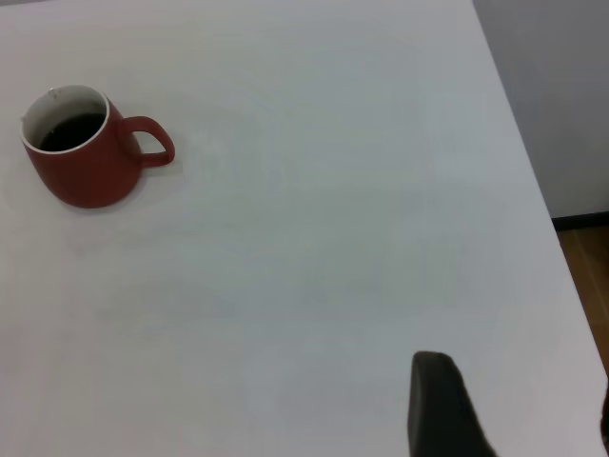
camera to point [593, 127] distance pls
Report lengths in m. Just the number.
1.145
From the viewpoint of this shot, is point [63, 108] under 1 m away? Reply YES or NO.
YES.
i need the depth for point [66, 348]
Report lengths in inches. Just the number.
19.6
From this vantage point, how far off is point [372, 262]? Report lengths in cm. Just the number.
53.4
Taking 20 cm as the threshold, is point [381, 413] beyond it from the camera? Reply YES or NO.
YES.
